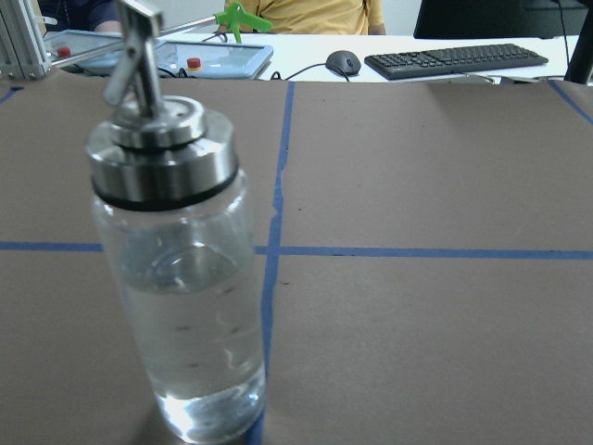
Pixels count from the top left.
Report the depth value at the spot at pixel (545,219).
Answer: about 39.1 cm
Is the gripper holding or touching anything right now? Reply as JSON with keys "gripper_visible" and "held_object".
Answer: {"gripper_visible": false, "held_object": null}
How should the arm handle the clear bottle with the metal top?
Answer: Grip the body gently, keep it upright.
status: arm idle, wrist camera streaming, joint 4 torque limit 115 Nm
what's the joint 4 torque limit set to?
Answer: 115 Nm
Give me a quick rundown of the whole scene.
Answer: A brown tabletop is marked with blue lines, and a clear bottle with a metal top and liquid inside stands at the left. Behind it is a white surface with a black keyboard, a mouse, a light blue tray and a green-handled tool. Parts of two people are visible at the top edge, one in a yellow top and one in dark clothing.
